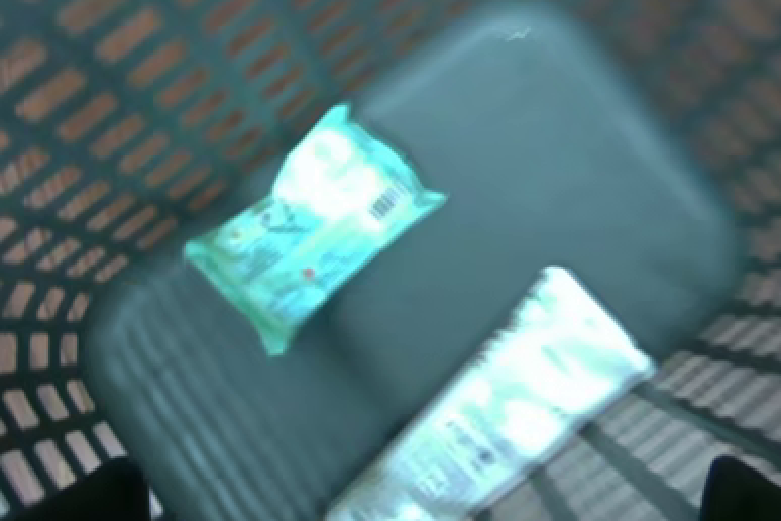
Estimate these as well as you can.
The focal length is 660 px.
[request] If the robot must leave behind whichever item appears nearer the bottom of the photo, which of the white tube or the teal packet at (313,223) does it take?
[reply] the teal packet
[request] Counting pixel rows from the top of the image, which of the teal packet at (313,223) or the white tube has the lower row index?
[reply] the teal packet
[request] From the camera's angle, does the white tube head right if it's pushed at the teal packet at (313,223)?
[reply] no
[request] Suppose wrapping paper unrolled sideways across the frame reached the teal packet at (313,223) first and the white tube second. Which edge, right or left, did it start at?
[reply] left
